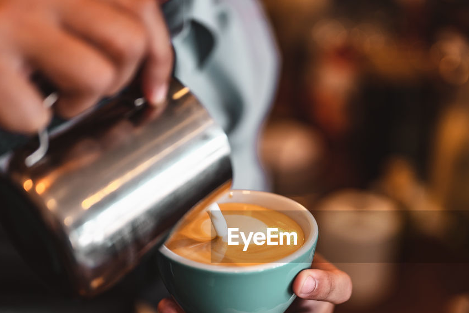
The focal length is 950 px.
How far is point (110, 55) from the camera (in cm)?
47.1
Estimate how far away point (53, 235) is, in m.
0.479
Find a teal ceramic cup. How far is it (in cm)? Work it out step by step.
Location: (240, 281)
Endpoints: (182, 307), (316, 230)
Apparent span = √((316 − 182)² + (307 − 230)²) = 155 px
Real span ≈ 8.2 cm
Distance from the camera = focal length × real span ÷ apparent span = 950 × 8.2 ÷ 155 = 50.3 cm
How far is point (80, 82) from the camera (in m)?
0.466
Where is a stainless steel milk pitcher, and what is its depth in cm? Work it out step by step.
Location: (109, 187)
Endpoints: (15, 242), (218, 125)
Apparent span = √((218 − 15)² + (242 − 125)²) = 234 px
Real span ≈ 12.1 cm
Distance from the camera = focal length × real span ÷ apparent span = 950 × 12.1 ÷ 234 = 49.1 cm
